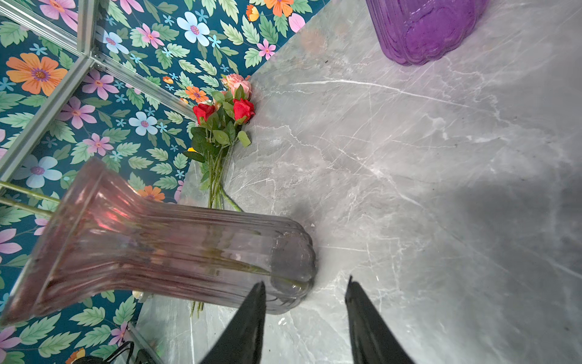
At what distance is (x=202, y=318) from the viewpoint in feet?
1.22

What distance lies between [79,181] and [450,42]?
1.063ft

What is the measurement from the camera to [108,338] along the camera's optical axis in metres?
0.62

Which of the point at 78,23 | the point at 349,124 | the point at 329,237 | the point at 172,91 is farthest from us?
the point at 172,91

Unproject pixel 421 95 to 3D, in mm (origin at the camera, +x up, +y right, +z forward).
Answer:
(84, 133, 224)

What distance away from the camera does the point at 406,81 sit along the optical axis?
0.797ft

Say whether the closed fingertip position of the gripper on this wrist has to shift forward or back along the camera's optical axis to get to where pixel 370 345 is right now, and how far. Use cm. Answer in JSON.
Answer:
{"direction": "back", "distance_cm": 3.3}

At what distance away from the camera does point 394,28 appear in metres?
0.22

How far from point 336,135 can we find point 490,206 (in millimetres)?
184

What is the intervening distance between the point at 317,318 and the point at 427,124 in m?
0.22

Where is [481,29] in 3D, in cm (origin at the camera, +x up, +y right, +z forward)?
(13.9, 18.2, 20.3)

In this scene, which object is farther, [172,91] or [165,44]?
[172,91]

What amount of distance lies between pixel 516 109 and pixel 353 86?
0.18m

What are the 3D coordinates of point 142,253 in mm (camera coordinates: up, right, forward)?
(-49, -110, 141)

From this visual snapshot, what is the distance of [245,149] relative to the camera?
1.609ft

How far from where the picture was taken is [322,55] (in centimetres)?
39.5

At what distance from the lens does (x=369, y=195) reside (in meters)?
0.23

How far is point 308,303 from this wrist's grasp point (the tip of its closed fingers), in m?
0.16

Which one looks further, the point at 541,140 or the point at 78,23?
the point at 78,23

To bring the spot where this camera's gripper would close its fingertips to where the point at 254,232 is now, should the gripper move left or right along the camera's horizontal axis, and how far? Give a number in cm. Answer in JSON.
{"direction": "left", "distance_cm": 4.5}

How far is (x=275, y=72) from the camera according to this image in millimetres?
522

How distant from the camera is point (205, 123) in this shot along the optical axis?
54.7 cm

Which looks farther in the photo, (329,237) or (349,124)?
(349,124)

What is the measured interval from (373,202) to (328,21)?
0.39m

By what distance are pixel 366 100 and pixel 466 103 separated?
4.49 inches

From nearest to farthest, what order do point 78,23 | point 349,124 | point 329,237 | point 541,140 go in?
1. point 541,140
2. point 329,237
3. point 349,124
4. point 78,23

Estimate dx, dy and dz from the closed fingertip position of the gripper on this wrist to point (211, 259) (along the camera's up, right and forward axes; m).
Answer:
(-0.014, -0.076, 0.078)
